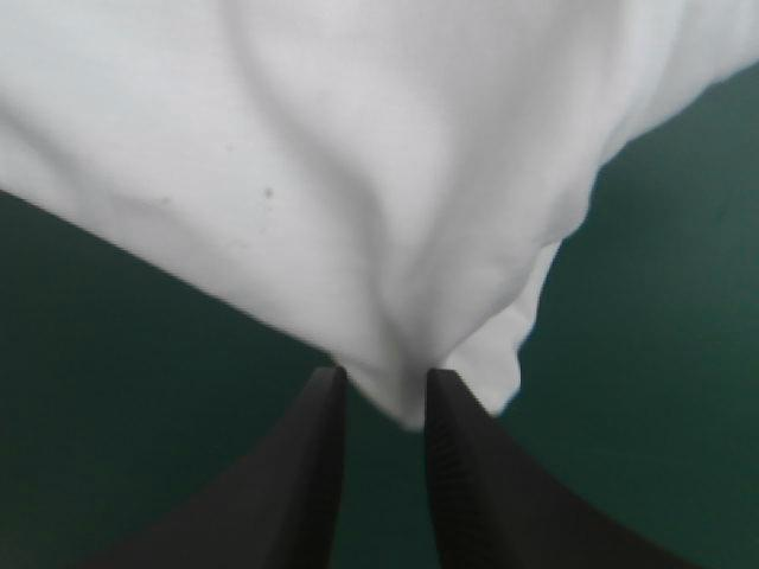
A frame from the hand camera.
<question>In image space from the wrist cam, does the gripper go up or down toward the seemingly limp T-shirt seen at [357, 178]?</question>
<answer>up</answer>
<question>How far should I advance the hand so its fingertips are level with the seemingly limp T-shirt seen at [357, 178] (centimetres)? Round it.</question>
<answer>5 cm</answer>
